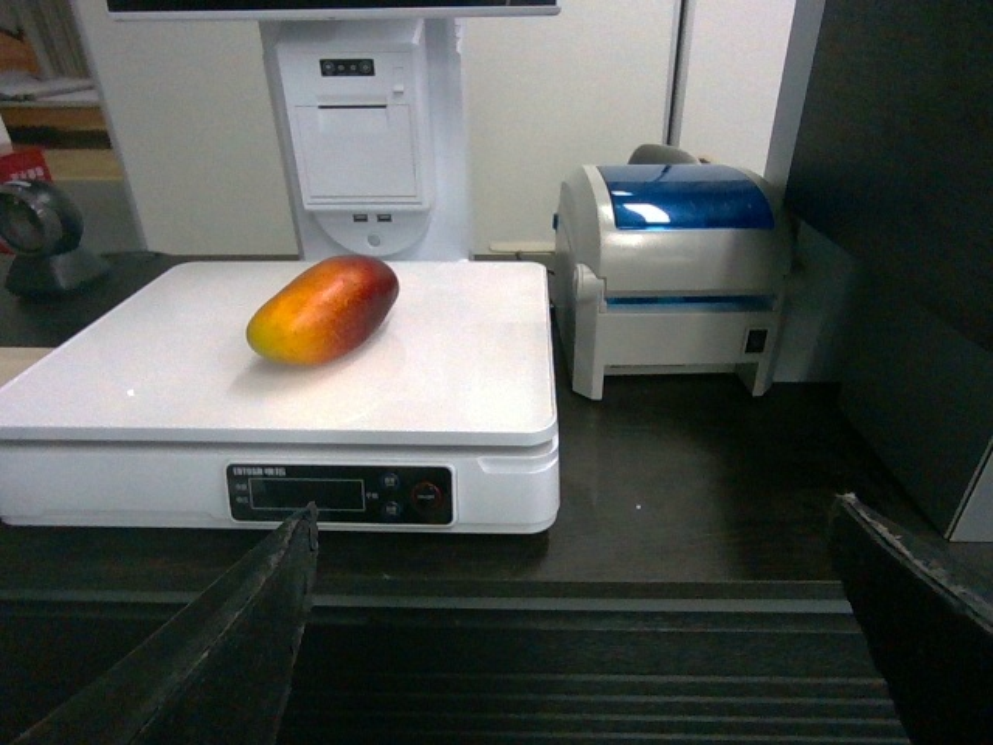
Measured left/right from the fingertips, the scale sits 15cm left.
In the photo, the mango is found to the left of the gripper.
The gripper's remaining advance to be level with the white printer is 39cm.
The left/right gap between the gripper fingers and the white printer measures 11cm right.
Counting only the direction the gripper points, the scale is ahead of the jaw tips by 21cm.
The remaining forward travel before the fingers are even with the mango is 28cm.
